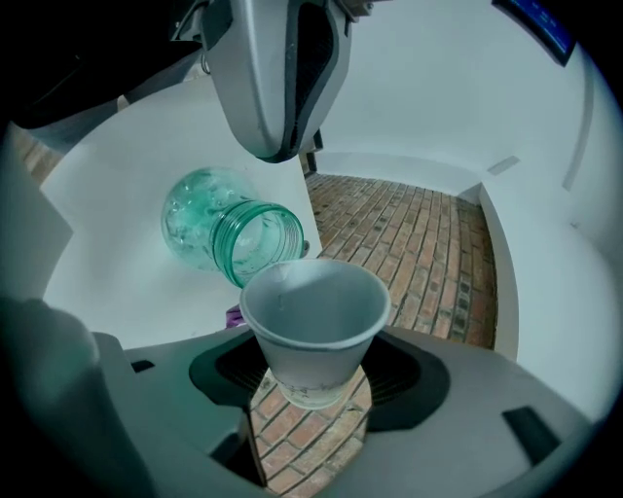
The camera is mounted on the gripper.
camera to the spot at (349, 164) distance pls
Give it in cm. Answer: 114.2 centimetres
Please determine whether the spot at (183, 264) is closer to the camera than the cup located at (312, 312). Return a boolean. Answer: false
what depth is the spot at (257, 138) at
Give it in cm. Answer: 4.9 centimetres
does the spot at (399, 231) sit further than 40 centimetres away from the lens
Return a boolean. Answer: true
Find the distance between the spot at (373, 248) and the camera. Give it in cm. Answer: 58.2 centimetres
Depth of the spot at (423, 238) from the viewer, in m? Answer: 0.562 metres
